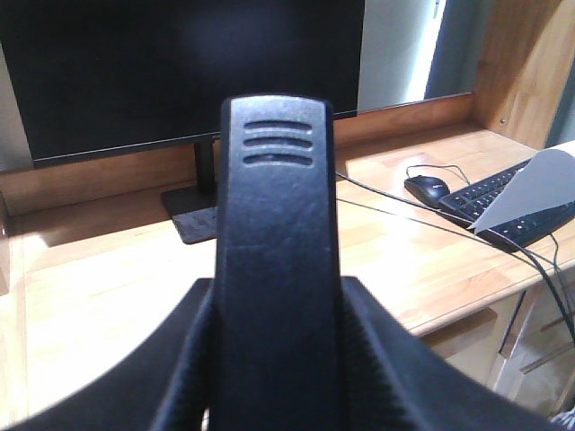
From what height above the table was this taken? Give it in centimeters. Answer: The camera is at 43 cm.
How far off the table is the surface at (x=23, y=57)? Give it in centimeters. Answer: Its height is 29 cm.
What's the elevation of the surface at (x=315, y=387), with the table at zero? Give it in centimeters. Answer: Its height is 34 cm.
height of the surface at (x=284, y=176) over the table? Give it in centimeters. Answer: Its height is 38 cm.
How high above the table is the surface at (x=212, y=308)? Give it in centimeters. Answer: It's 35 cm up.
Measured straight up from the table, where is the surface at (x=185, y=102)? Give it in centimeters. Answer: It's 22 cm up.
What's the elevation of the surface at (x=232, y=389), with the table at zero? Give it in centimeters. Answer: It's 34 cm up.
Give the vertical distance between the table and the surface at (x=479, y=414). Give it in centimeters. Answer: Its height is 37 cm.
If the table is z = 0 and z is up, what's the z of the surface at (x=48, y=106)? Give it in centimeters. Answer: It's 23 cm up.
